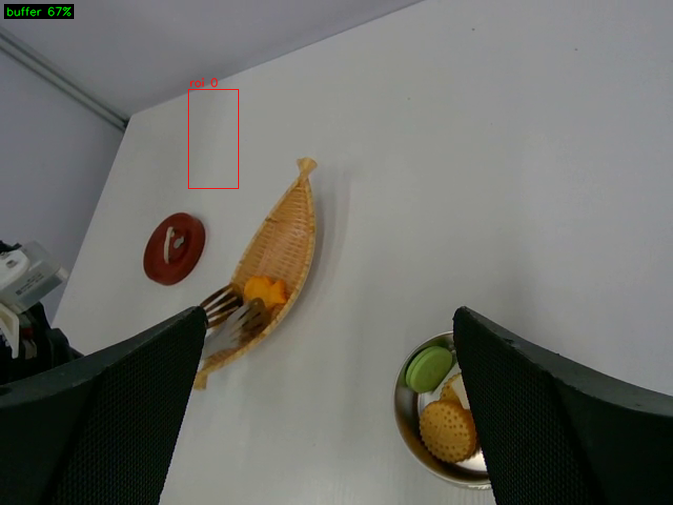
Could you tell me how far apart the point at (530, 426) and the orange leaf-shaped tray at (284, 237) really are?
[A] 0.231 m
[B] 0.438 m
B
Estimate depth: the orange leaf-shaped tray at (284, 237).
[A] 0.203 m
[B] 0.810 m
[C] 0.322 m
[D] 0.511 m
D
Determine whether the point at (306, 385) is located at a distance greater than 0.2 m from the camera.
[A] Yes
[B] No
A
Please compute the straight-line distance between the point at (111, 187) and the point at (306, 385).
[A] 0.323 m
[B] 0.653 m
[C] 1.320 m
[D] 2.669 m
B
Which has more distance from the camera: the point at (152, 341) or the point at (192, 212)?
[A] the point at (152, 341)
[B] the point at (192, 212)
B
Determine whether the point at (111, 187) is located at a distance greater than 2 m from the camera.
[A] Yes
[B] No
B
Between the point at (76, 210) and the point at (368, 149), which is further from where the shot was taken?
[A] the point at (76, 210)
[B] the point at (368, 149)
A
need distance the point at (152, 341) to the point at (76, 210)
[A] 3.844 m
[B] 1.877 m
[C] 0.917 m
C
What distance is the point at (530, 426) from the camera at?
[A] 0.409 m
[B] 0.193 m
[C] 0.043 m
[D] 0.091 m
D
